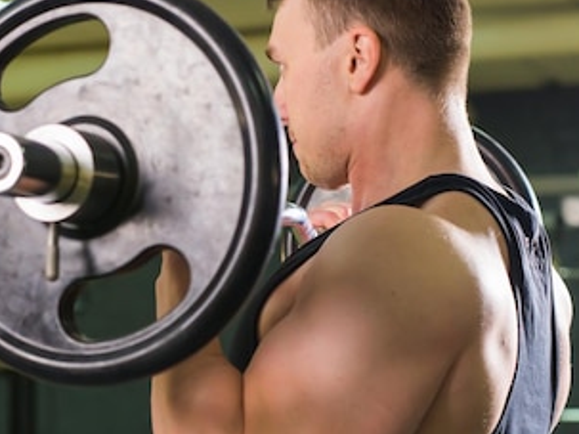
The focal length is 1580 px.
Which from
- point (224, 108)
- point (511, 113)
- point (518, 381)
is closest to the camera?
point (224, 108)

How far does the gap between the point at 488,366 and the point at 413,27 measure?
25 centimetres

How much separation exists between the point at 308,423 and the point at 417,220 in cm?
17

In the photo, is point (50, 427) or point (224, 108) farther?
point (50, 427)

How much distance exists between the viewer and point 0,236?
1.00m

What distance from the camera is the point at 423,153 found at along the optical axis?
3.89 feet

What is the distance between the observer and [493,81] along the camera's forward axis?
4884 millimetres

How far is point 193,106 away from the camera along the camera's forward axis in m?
0.97

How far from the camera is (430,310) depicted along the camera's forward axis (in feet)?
3.37

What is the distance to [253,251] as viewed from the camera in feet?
3.06

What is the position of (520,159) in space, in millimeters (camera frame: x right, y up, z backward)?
(714, 177, -4894)

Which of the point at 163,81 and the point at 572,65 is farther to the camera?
the point at 572,65

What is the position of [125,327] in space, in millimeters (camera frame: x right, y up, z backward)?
(-383, -258, -3669)

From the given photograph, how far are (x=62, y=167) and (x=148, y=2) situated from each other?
0.40 ft

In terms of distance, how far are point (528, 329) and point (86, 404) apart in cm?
382

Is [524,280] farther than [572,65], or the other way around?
[572,65]

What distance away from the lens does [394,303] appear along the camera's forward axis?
1014 mm

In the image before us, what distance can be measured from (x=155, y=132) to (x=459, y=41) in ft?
0.97

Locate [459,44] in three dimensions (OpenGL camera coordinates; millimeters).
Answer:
(126, 128, -1179)

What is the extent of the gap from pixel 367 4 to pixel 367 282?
0.22 m

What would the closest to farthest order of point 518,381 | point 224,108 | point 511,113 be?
1. point 224,108
2. point 518,381
3. point 511,113

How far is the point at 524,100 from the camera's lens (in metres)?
4.84

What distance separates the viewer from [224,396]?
1020mm
